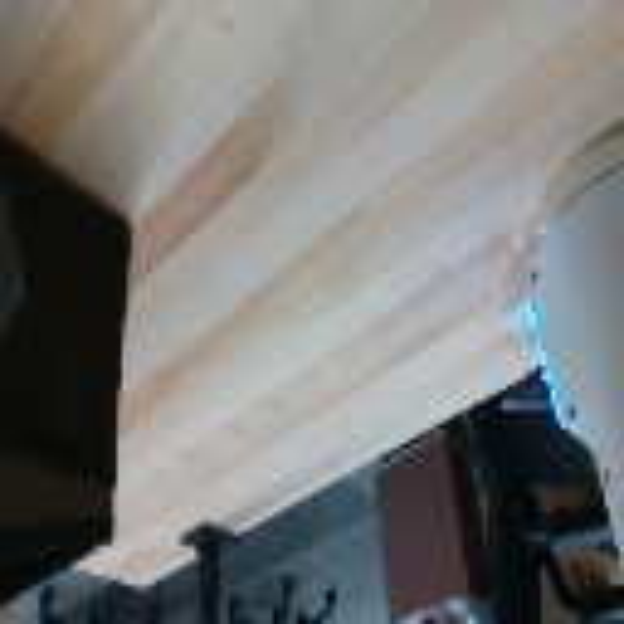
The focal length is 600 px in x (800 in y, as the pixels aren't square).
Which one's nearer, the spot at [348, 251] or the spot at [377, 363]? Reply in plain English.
The closer one is the spot at [348, 251].
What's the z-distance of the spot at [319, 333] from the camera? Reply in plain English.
19.7 inches from the camera.
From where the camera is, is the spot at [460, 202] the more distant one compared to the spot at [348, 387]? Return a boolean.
False
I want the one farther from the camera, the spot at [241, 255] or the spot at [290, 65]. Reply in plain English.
Probably the spot at [241, 255].
